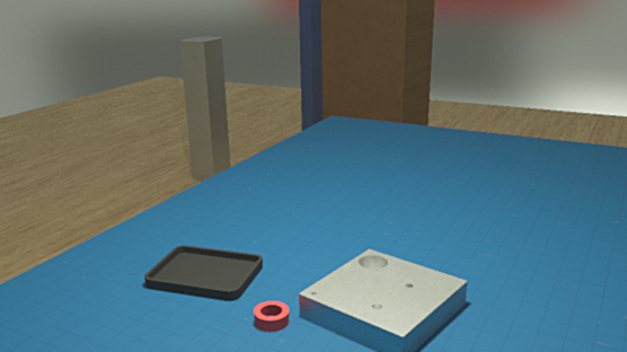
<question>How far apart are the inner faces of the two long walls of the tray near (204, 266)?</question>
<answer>11.6 centimetres</answer>
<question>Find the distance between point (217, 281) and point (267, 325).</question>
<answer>16.0 centimetres</answer>
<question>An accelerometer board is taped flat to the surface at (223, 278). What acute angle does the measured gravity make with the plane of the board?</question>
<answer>90 degrees</answer>
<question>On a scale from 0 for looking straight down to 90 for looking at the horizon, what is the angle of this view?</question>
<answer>70 degrees</answer>
